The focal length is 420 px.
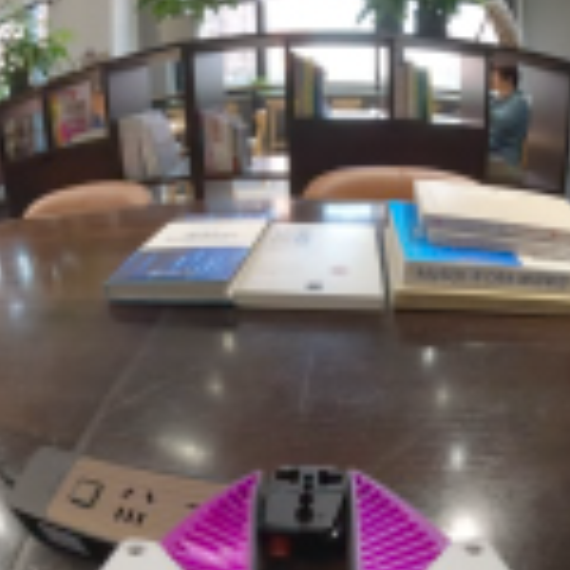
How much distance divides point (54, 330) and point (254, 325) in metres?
0.234

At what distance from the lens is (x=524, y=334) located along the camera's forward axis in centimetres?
36.5

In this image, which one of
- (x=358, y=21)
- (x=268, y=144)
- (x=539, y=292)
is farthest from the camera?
(x=268, y=144)

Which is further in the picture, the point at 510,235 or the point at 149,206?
the point at 149,206

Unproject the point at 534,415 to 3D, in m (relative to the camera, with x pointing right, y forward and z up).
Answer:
(0.194, 0.269, -0.098)

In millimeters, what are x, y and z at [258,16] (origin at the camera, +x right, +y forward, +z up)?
(-406, 5042, 3869)

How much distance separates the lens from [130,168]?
178.5cm

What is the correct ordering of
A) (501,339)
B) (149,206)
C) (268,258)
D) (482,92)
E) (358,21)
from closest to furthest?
(501,339) → (268,258) → (149,206) → (482,92) → (358,21)

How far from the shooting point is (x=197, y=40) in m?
1.448

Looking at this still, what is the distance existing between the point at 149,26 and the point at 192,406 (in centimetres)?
672.7

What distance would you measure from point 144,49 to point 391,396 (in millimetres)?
1755

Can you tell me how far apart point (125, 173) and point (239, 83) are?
13.903 feet

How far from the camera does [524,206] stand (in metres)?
0.460

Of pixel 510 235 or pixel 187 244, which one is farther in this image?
pixel 187 244

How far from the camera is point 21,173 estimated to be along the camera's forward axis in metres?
1.833

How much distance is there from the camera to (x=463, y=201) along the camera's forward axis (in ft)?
1.522

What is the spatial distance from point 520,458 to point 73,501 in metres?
0.289

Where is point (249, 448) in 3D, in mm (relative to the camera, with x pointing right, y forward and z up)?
(-25, 269, -111)

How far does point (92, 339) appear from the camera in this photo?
0.402m

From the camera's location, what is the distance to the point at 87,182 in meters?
1.813

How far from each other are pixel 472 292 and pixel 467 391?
0.451ft

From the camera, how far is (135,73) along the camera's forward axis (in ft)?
5.852

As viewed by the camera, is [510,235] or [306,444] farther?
[510,235]
